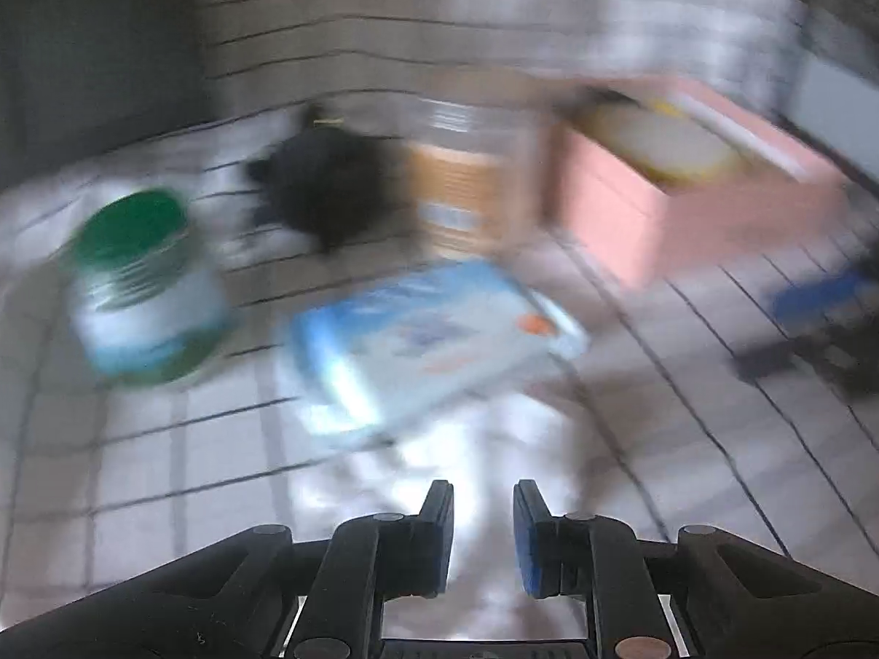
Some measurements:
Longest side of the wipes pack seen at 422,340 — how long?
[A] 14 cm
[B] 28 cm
[A]
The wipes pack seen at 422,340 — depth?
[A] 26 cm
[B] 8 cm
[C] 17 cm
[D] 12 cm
[A]
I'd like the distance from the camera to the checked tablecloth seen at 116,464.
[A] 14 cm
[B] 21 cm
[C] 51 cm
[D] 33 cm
[B]
